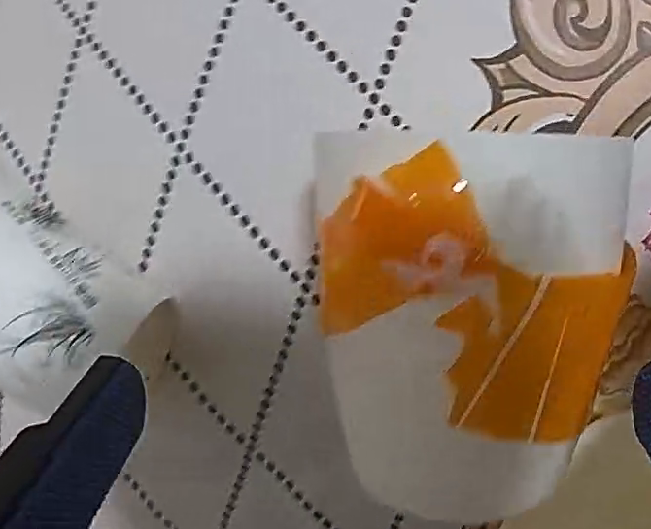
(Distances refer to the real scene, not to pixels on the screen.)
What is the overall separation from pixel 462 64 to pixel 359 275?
0.101 m

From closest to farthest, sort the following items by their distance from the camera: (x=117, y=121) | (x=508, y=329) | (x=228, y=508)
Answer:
1. (x=508, y=329)
2. (x=117, y=121)
3. (x=228, y=508)

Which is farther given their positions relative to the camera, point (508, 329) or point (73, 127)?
point (73, 127)

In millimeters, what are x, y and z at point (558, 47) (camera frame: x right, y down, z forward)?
(79, -73, 182)

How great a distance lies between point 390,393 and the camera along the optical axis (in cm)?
13.7

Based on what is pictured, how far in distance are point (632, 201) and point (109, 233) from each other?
0.656 ft

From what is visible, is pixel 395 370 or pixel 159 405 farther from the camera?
pixel 159 405

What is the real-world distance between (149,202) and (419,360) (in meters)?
0.139

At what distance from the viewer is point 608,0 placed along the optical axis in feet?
0.575

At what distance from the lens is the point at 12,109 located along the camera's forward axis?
23.6cm

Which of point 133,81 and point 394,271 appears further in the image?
point 133,81

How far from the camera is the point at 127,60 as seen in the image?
21.9 centimetres

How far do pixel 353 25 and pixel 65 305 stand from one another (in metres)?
0.136

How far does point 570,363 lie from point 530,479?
0.035m

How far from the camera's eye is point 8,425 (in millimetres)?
269

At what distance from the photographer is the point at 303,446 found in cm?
23.0

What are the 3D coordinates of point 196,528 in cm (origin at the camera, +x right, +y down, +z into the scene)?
(-6.1, 12.2, 25.2)

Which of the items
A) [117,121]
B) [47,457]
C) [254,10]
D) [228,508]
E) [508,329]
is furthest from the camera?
[228,508]

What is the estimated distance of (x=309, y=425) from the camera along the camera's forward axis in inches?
8.98

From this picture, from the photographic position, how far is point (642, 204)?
184mm

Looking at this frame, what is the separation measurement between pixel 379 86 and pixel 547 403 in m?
0.122

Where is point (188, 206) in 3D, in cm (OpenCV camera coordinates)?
(-5.2, -2.1, 22.3)

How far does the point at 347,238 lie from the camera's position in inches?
5.09
